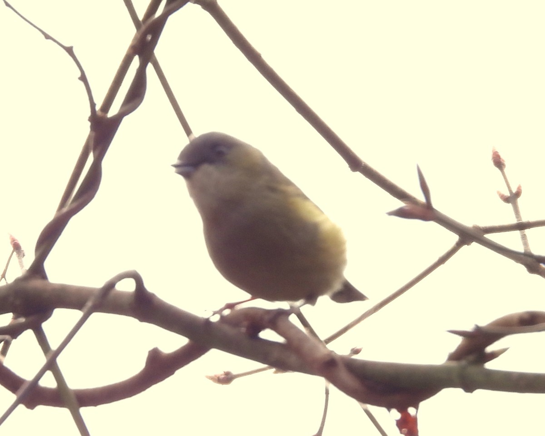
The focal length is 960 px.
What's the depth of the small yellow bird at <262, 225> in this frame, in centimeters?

About 36.7 centimeters

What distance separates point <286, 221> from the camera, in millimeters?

About 372 millimeters

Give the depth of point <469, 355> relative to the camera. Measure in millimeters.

About 214 millimeters

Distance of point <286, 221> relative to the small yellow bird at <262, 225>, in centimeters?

About 1.1 centimeters

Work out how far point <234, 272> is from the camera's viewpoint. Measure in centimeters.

About 36.0 centimeters

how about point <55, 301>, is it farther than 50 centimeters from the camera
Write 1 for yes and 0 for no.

0

